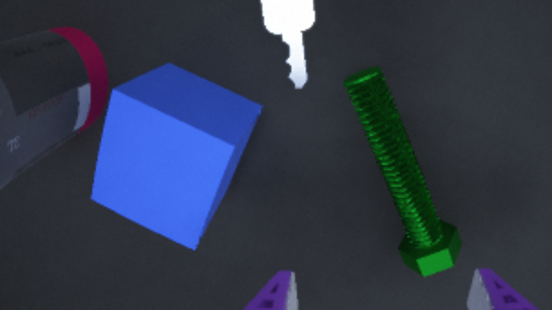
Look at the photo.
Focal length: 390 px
What's the distance to the key at <290, 20> from the camera position in inches? Round it.
About 6in.
What's the z-distance of the bolt at <402, 176> from the camera in inches? Round it.
I'd say 6in.
Distance of the cube at <171, 151> from the lens in inches? Round it.
Maybe 5in.
Depth to point <484, 102>, please. [inches] Round it.
Depth: 6in.
Point <408, 145>: more than 3in from the lens or not? (yes/no)
Yes
Camera distance of point <362, 138> in inches? Round it.
The camera is 6in from point <362, 138>.
please estimate depth for point <147, 285>
[inches] Round it.
9in.
